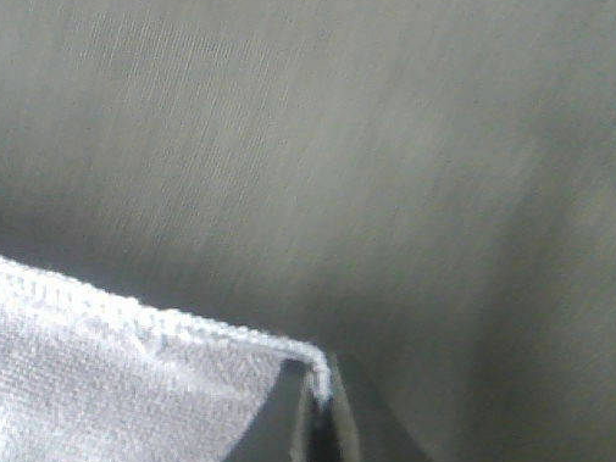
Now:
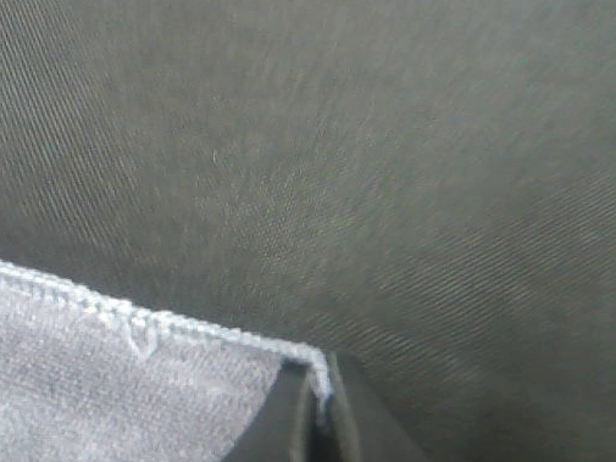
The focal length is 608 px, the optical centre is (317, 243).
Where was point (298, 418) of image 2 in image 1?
on the gripper
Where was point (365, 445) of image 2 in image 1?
on the gripper
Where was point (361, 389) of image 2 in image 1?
on the gripper
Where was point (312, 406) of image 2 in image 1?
on the gripper
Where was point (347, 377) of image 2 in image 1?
on the gripper
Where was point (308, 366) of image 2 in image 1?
on the gripper
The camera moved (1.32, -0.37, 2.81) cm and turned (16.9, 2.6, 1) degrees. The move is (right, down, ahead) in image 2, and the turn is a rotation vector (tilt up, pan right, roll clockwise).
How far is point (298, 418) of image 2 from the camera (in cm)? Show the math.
In image 1: it moves with the camera, so can't triangulate
Estimated depth ~ 9.1 cm
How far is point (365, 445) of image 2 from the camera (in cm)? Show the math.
In image 1: it moves with the camera, so can't triangulate
Estimated depth ~ 8.4 cm
